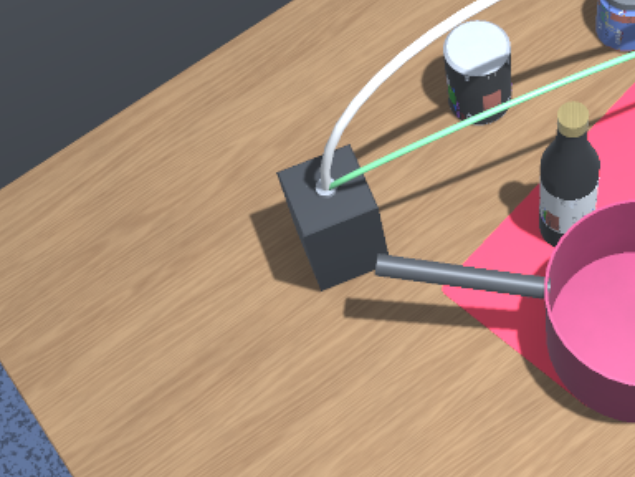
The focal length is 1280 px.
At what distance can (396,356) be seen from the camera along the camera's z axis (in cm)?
136.2

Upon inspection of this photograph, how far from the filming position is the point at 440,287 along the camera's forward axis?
1.390m

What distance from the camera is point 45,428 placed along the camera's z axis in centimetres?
138.5

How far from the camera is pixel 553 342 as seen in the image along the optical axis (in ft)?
4.157

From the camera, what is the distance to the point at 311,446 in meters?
1.332

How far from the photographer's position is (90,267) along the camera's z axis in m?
1.464

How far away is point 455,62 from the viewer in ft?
4.548

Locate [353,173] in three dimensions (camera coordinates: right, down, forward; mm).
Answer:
(35, -65, 1266)

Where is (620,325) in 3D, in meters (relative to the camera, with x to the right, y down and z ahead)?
(0.319, 0.092, 1.335)

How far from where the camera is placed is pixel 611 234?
1.328m

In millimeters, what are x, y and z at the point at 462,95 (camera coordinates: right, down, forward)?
(162, -160, 1424)

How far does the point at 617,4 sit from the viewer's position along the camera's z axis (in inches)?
55.67
